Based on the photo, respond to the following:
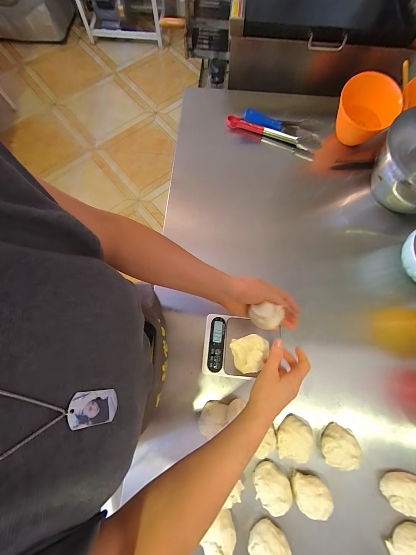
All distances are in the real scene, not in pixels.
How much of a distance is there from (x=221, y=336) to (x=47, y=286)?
1.292 ft

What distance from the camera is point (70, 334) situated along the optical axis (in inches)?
7.74

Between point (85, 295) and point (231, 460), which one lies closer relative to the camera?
point (85, 295)

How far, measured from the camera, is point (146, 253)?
37.2 centimetres

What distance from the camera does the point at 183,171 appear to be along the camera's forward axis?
52.35 inches

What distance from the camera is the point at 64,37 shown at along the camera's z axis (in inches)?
70.38

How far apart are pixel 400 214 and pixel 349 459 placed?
637mm

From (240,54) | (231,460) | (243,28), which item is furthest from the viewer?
(240,54)

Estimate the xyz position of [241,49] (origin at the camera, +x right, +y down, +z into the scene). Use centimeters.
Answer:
(10.8, -73.2, 73.5)

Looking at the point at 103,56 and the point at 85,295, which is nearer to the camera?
the point at 85,295

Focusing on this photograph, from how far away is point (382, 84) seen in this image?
23.45 inches

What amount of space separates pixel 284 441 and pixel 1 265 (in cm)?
53.2

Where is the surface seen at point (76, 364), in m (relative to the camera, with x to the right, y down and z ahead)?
(-0.115, 0.076, 0.200)

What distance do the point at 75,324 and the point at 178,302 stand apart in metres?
0.570

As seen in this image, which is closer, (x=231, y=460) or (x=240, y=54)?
(x=231, y=460)

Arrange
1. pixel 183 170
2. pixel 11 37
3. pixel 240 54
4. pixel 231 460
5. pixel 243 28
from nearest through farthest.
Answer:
1. pixel 231 460
2. pixel 243 28
3. pixel 240 54
4. pixel 183 170
5. pixel 11 37

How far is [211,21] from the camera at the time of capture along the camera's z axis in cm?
81.0

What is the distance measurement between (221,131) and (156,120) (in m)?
0.983

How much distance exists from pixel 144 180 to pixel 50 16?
1.390m

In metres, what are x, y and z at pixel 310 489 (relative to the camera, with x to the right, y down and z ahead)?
(0.192, 0.398, 0.428)

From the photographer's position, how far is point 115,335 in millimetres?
236

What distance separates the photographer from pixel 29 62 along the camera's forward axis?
5.787ft

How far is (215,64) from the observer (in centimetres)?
89.7
